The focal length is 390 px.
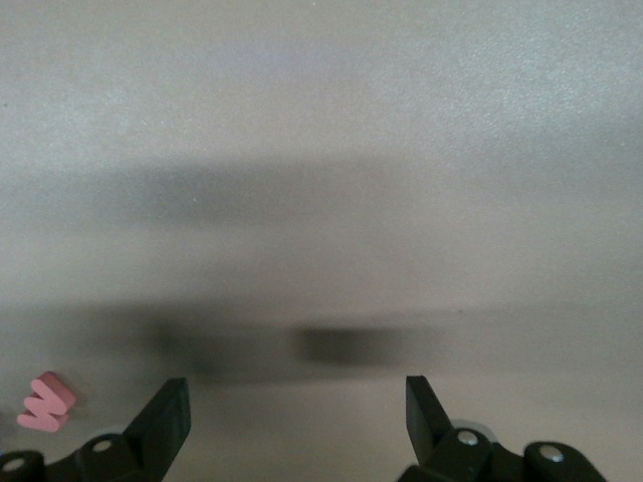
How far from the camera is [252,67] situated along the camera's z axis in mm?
170

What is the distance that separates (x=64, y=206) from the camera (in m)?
0.20

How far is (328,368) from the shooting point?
20.4cm

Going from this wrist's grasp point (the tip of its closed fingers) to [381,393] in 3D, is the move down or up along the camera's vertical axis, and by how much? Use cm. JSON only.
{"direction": "down", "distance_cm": 2.0}

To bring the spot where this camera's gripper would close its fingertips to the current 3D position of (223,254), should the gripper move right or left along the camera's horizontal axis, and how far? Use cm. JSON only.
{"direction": "left", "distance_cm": 3.9}

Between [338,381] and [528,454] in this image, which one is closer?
[528,454]

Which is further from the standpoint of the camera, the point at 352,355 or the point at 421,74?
the point at 352,355

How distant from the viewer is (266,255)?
191 mm

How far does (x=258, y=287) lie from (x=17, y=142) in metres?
0.14

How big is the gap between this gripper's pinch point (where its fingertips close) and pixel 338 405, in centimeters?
5.6

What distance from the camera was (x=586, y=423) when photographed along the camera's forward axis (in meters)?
0.20

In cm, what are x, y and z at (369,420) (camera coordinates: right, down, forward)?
(2.5, 9.6, 21.0)

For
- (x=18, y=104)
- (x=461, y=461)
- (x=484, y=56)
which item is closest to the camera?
(x=461, y=461)

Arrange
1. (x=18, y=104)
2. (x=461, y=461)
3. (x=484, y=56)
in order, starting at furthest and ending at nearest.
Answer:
(x=18, y=104) > (x=484, y=56) > (x=461, y=461)

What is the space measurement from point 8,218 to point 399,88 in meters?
0.21

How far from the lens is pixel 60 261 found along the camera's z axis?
204 mm

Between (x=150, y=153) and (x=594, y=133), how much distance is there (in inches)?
7.82

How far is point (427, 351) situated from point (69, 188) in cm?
19.8

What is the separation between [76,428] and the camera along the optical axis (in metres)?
0.23

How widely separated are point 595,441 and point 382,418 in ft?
0.36

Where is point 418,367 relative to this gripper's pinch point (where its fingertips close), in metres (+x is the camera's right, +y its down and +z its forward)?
(0.059, 0.004, 0.035)

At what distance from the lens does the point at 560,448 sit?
9.6 cm

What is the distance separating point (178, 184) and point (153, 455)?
0.12 metres

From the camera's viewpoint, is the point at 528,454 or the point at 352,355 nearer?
the point at 528,454

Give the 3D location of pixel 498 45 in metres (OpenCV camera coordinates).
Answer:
(0.072, -0.081, 0.159)

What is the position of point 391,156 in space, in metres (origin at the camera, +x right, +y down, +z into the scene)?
(0.030, -0.039, 0.174)

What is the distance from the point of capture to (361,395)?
206 mm
